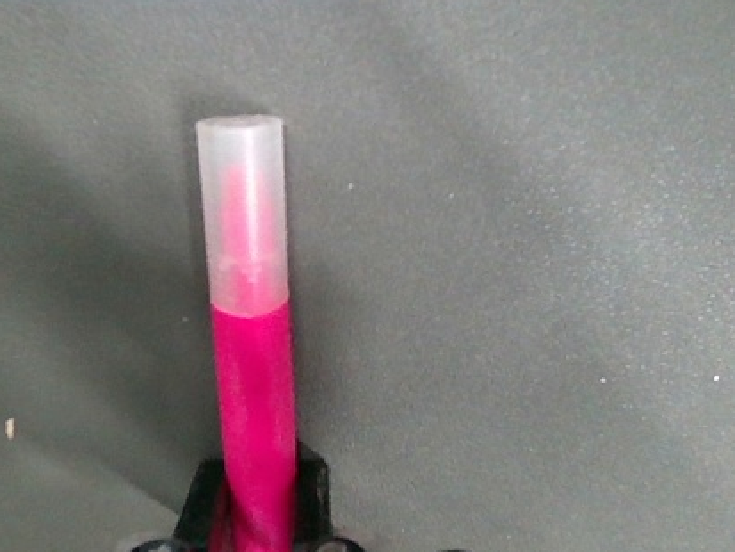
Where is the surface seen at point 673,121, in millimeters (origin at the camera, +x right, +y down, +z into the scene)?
(58, -30, 137)

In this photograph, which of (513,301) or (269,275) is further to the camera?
(513,301)

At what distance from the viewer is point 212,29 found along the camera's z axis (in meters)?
0.12

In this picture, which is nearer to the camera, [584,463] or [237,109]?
[237,109]

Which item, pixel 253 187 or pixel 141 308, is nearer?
pixel 253 187

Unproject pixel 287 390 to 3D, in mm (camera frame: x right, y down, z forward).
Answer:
(-16, 23, 138)

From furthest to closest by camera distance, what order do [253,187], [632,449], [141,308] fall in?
1. [632,449]
2. [141,308]
3. [253,187]

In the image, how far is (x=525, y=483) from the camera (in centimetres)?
16.6

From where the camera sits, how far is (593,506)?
0.17 meters

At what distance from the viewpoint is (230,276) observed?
12.6 cm

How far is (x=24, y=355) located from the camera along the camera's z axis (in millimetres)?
143

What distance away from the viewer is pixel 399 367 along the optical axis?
15.2 cm

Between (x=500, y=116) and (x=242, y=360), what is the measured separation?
6.8 centimetres

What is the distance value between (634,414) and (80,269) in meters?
0.13

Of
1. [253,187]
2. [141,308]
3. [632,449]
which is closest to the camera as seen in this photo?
[253,187]

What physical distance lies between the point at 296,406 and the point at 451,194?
0.06m

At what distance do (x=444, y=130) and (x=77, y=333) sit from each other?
0.09 metres

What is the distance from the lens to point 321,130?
0.432 feet

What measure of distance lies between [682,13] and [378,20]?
56 millimetres

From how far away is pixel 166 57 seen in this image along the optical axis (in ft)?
0.41

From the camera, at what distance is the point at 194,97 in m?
0.13

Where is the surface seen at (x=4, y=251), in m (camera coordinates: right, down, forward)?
(-0.074, -0.005, 0.135)
